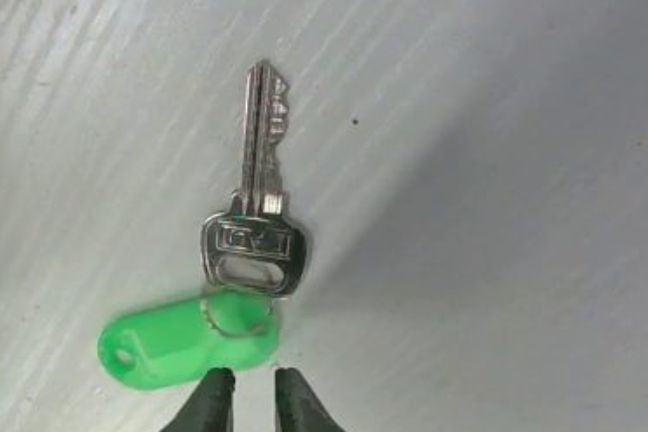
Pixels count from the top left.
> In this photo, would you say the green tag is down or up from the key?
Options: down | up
down
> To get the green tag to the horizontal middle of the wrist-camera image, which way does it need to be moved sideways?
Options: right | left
right
